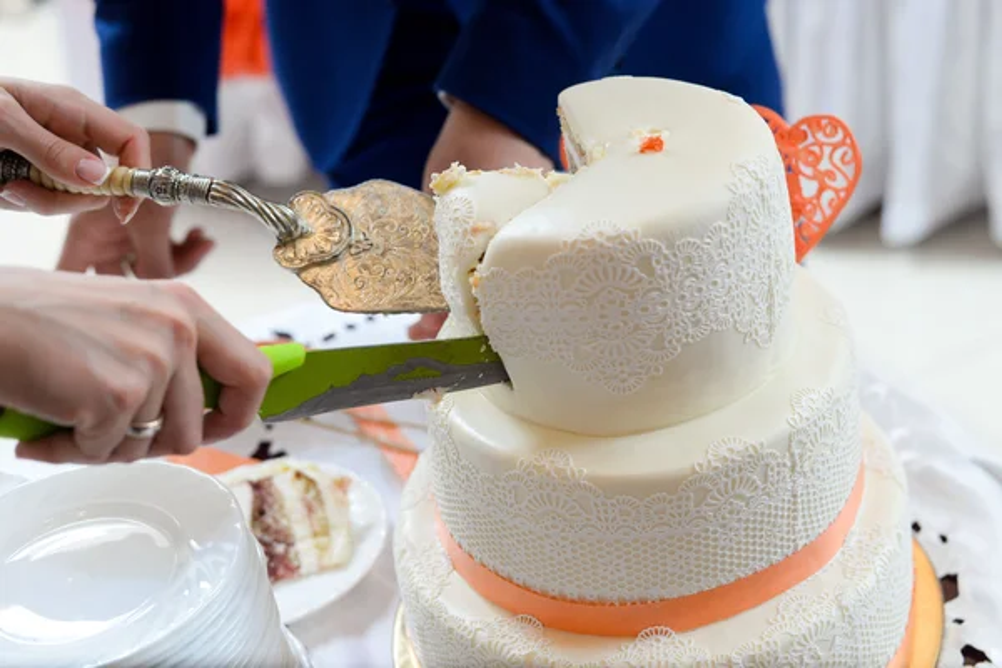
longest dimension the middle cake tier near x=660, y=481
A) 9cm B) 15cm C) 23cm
C) 23cm
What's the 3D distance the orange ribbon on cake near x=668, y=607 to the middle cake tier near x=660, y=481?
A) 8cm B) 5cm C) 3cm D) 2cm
A) 8cm
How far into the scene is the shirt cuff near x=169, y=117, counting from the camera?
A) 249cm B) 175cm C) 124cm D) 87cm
C) 124cm
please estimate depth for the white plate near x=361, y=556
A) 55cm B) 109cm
B) 109cm
